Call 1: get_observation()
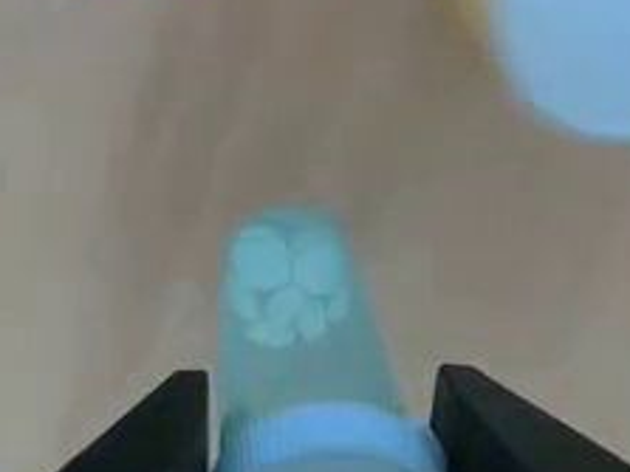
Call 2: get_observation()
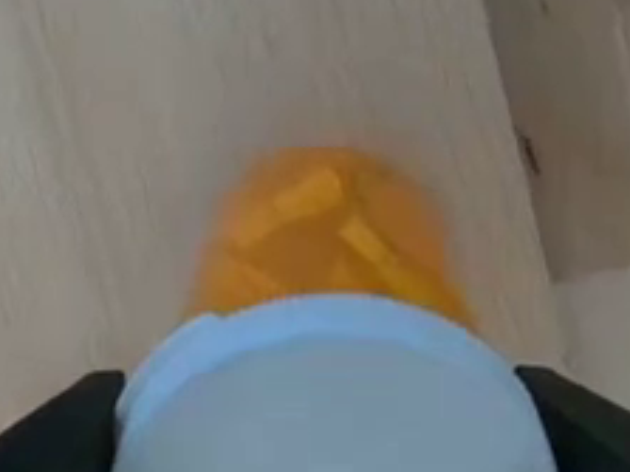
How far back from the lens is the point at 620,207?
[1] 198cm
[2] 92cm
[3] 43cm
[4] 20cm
[4] 20cm
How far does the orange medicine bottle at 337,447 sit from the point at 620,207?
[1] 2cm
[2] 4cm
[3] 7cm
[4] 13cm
[4] 13cm
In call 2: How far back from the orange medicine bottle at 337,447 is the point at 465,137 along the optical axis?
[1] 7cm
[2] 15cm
[1] 7cm
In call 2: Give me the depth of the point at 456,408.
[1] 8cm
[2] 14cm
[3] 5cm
[1] 8cm
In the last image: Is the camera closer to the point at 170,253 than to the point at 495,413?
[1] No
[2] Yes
[1] No
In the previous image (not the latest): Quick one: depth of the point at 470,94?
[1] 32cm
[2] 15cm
[2] 15cm
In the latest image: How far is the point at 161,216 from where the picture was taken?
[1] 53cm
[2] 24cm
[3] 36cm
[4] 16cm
[4] 16cm
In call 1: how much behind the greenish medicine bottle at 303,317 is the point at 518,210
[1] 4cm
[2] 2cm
[1] 4cm
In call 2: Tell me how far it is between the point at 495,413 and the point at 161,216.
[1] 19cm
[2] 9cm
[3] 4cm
[2] 9cm
